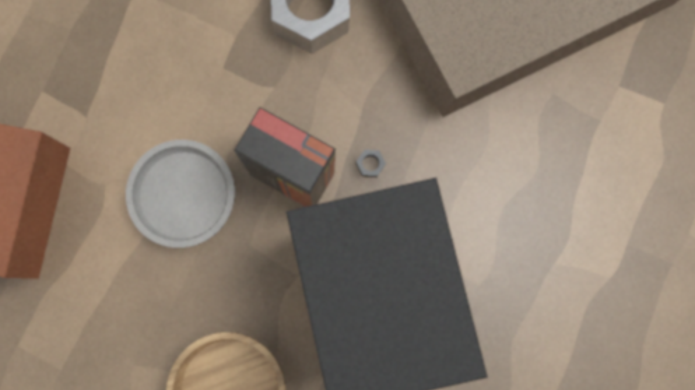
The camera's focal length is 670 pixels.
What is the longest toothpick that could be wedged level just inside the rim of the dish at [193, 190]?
Approximately 4.8 cm.
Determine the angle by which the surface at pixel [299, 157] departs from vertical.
Approximately 90°.
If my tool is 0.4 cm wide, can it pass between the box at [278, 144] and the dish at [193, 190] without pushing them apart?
Yes.
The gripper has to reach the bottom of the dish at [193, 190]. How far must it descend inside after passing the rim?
Approximately 0.7 cm.
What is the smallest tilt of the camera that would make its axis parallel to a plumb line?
Approximately 8°.
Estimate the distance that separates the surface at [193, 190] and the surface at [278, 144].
Approximately 7.9 cm.
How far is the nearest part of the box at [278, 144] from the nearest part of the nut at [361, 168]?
Approximately 1.2 cm.
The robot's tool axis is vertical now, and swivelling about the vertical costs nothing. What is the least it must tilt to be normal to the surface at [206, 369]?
Approximately 0°.
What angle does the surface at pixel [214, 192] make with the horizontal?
Approximately 0°.
